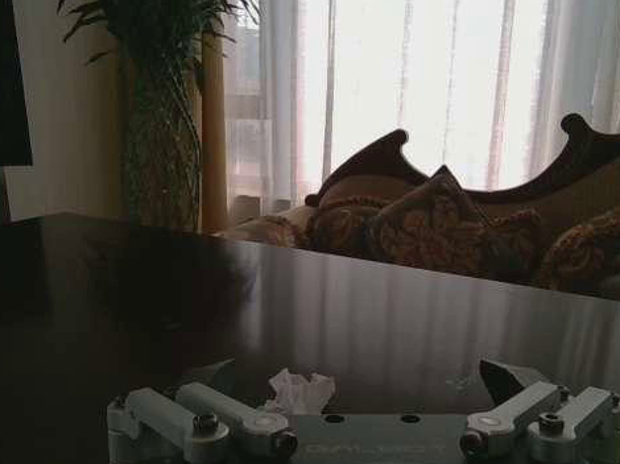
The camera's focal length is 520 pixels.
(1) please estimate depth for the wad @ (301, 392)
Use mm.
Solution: Approx. 276 mm
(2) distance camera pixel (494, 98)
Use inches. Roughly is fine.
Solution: Approx. 86 in
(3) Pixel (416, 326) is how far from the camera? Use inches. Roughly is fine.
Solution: Approx. 16 in
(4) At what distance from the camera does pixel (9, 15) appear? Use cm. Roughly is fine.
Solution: Approx. 205 cm
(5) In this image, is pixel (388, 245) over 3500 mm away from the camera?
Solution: No
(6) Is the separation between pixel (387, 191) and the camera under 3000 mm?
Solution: Yes
